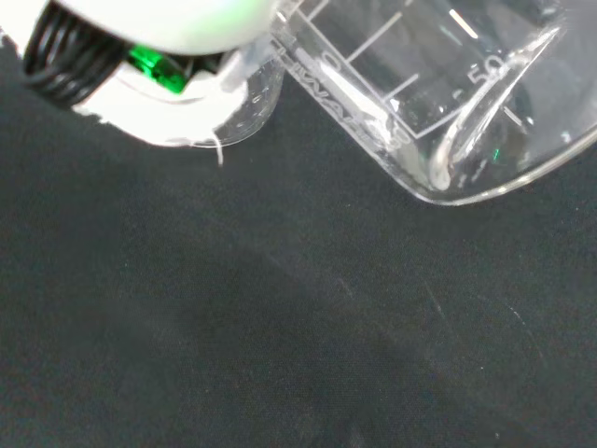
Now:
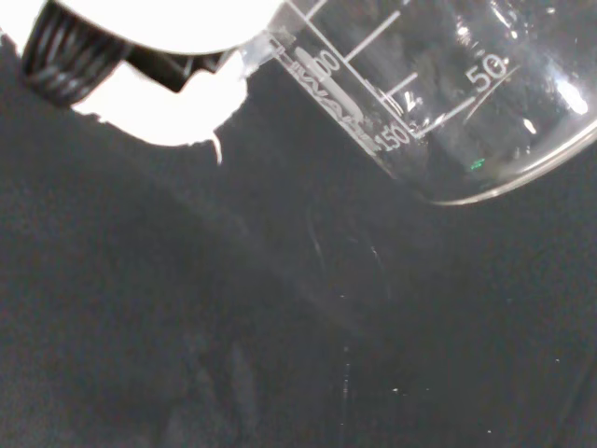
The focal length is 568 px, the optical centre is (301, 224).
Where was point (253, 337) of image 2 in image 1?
[374, 419]
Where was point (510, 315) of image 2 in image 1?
out of view
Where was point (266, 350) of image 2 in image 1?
[393, 436]
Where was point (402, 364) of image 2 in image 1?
out of view
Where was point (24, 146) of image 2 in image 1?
[126, 225]
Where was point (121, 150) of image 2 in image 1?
[216, 221]
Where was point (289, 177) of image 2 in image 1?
[395, 234]
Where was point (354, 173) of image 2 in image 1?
[473, 224]
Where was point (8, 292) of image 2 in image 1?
[110, 368]
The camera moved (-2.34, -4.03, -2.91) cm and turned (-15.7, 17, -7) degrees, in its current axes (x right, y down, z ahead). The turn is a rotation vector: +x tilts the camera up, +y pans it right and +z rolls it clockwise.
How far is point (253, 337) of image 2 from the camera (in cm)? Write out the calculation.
In image 1: (374, 419)
Lens distortion: small
Without the rotation = (374, 419) rotated by (15.7, -17, 7) degrees = (190, 254)
Disparity in y = 254 - 337 = -83 px
Pixels from centre = 254 - 224 = 30 px
Depth = (focal length * move down - pixels from centre * move ahead) / disparity = (568 * (-4.03) - 30 * (-2.91)) / (-83) = (-2289.04 - (-87.3)) / (-83) = -2201.74 / (-83) = 26.5 cm
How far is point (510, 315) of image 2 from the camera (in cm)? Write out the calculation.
In image 1: out of view, so can't triangulate
Estimated depth: about 33.8 cm
